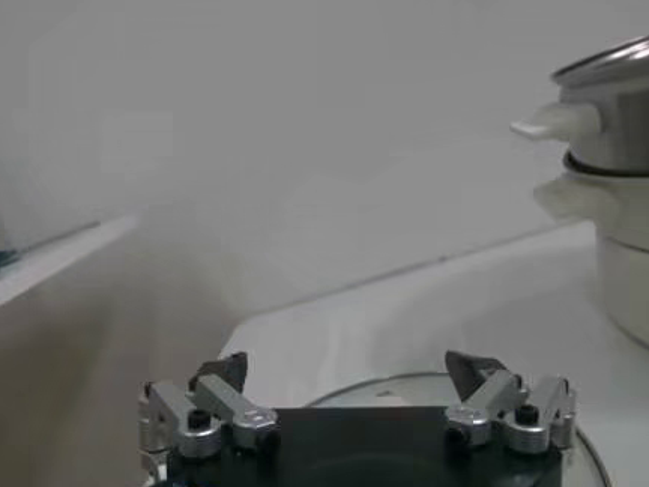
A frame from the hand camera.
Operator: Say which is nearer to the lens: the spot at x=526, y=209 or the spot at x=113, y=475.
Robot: The spot at x=526, y=209 is nearer the lens.
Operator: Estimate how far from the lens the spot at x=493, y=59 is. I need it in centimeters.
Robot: Roughly 65.2 centimetres from the viewpoint.
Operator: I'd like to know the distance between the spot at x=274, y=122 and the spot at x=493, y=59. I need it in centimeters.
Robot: approx 30.4 centimetres
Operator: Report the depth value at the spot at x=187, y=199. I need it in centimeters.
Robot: That's 73.5 centimetres.
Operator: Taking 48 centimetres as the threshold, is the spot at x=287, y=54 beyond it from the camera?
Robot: Yes.
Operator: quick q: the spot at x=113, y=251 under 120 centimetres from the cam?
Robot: Yes.
